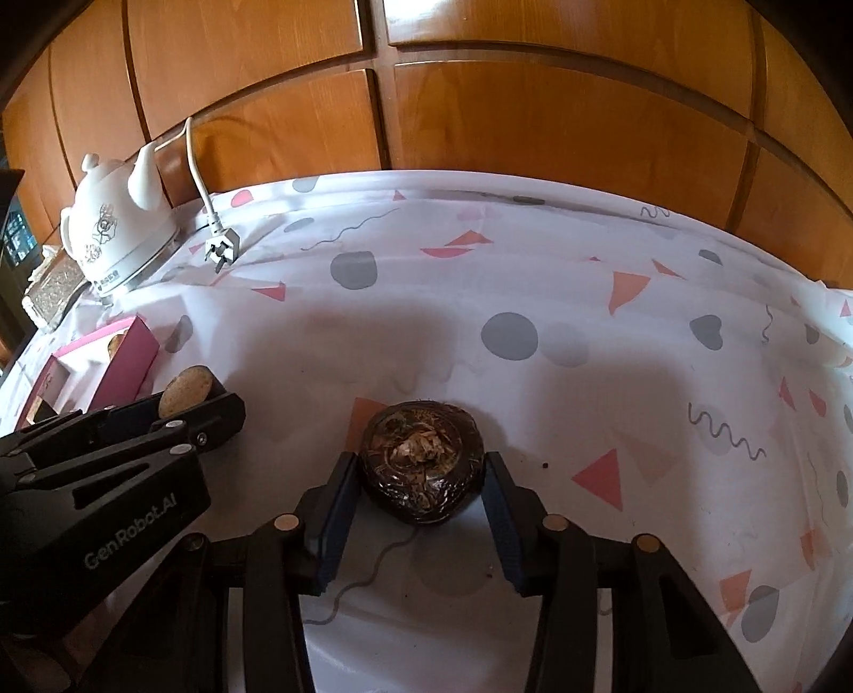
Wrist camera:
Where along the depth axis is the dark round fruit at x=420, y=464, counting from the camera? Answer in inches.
Approximately 4.1 in
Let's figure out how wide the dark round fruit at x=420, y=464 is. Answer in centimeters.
Approximately 4.2 cm
